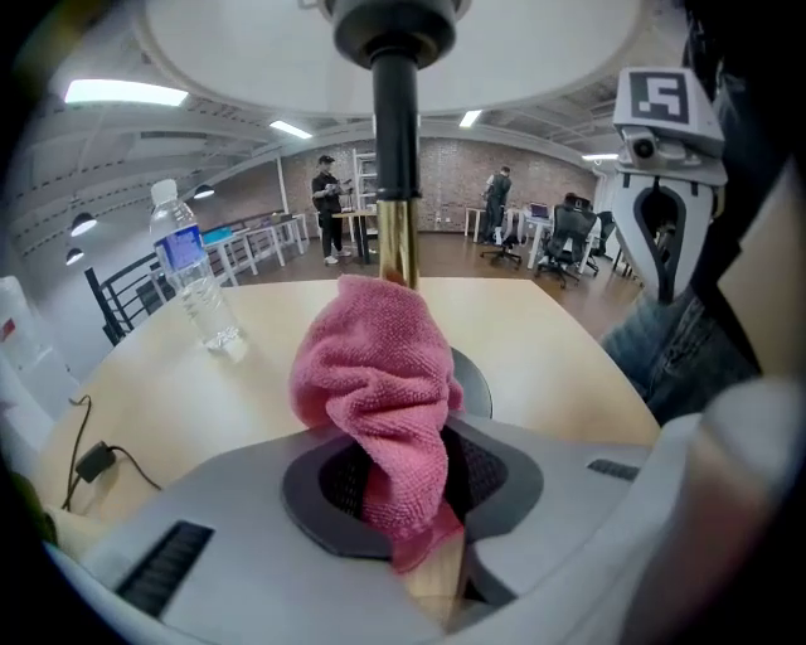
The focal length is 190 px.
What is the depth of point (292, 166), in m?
3.414
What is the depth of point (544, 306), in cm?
26.8
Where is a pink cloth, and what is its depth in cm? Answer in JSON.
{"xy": [373, 363], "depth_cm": 7.6}
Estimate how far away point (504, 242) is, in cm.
247.3
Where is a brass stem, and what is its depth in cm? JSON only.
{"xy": [396, 216], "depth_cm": 6.4}
